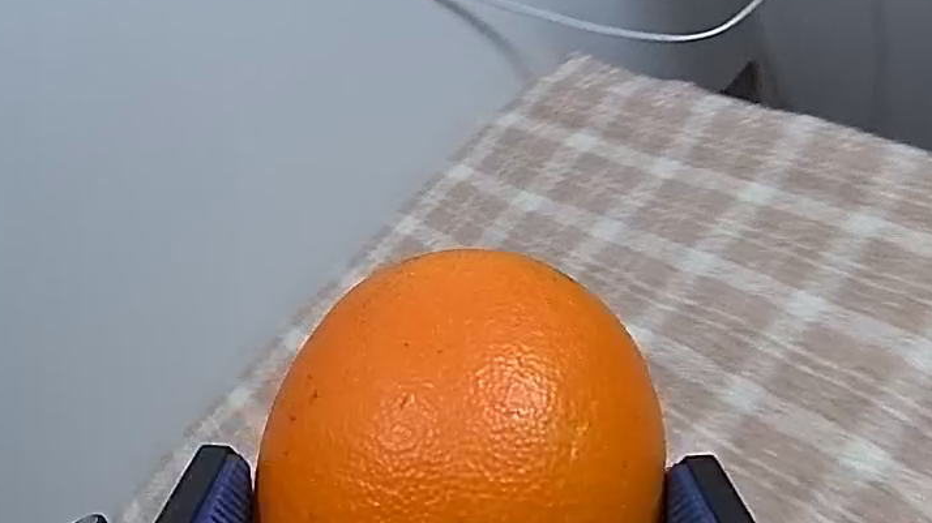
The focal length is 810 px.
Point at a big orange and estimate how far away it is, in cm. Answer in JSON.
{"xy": [460, 448], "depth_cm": 9.8}
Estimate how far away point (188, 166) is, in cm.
34.3
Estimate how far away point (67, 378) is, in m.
0.337
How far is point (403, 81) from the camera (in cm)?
39.4
